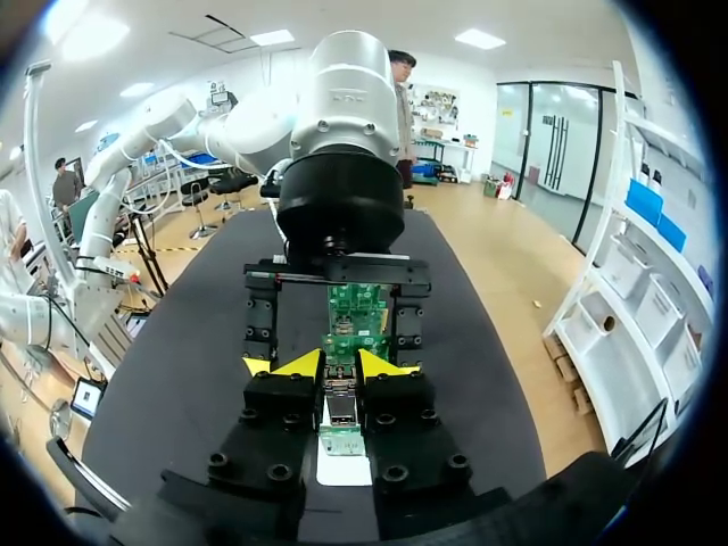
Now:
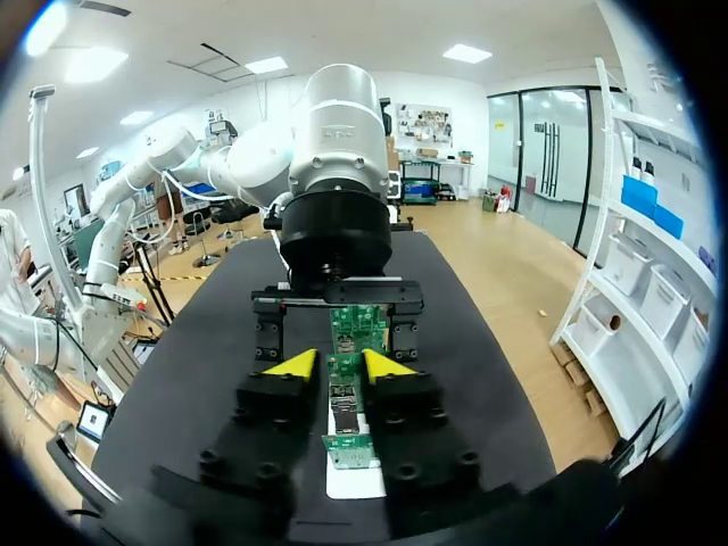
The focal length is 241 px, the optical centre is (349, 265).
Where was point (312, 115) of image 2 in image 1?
[319, 78]
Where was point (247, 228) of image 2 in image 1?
[245, 199]
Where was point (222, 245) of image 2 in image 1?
[219, 216]
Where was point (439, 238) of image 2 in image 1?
[440, 218]
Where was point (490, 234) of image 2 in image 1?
[490, 220]
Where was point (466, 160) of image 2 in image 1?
[471, 144]
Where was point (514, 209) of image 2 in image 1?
[516, 198]
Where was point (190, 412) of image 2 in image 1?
[180, 392]
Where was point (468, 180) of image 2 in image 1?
[471, 164]
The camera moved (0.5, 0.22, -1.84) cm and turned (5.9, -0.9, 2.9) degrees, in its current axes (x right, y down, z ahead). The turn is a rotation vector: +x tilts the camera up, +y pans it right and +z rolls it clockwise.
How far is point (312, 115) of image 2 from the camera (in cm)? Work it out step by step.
Same point in image 1: (319, 78)
Lens distortion: too large to triangulate
Estimated depth ≈ 19.5 cm
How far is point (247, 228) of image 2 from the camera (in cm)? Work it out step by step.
Same point in image 1: (245, 199)
Lens distortion: too large to triangulate
Estimated depth ≈ 302.7 cm
